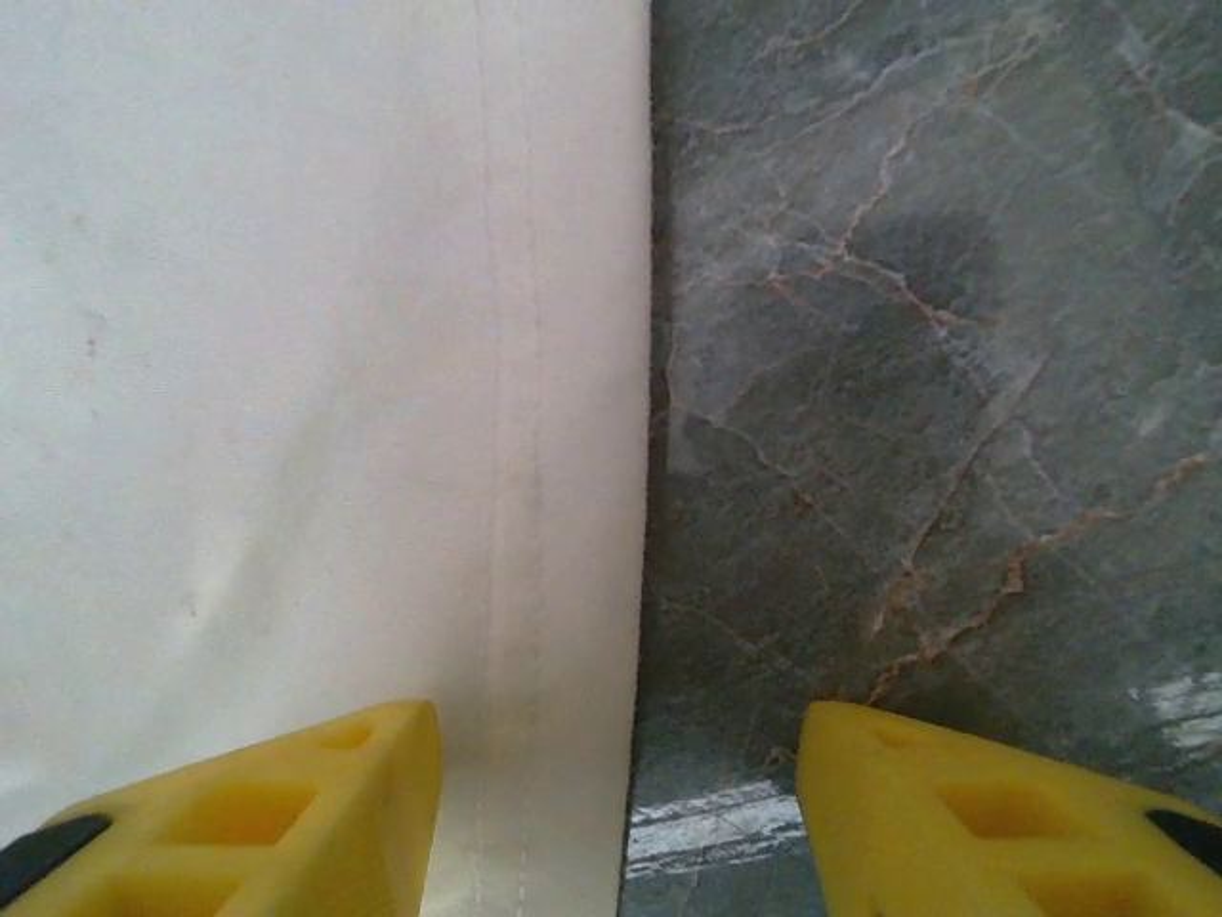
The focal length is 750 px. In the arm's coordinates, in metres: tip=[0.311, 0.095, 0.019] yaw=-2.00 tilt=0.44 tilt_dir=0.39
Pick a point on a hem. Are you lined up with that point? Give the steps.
Hem: at (554, 478)
Spot straight below the gripper: (633, 715)
Gap right in the picture ≈ -0.010 m
Gap up in the picture ≈ 0.032 m
Picture right, in the arm's axes = (cos(yaw), sin(yaw)) = (cos(-2.00), sin(-2.00)) = (-0.416, -0.909)
Picture up, in the arm's axes = (-sin(yaw), cos(yaw)) = (0.909, -0.416)
Move = gap right × picture right + gap up × picture up = -0.010 × (-0.416, -0.909) + 0.032 × (0.909, -0.416) = (0.033, -0.004) m
New position = tip + move = (0.311, 0.095) + (0.033, -0.004) = (0.344, 0.091) m
Distance to move = √(0.033² + (-0.004)²) = 0.033 m
Lined up (within 0.02 m)? 0.033 ≥ 0.02, so no
